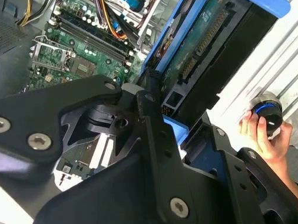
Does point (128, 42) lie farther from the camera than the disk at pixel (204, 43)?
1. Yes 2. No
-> 1
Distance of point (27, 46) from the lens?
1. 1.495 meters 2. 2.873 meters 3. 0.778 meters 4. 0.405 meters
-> 4
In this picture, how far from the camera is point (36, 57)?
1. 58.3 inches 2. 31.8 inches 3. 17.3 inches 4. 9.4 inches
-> 3
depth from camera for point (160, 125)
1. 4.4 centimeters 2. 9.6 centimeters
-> 2
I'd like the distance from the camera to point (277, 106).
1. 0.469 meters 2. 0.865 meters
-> 1
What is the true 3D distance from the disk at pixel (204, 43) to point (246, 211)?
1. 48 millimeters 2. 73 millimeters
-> 2
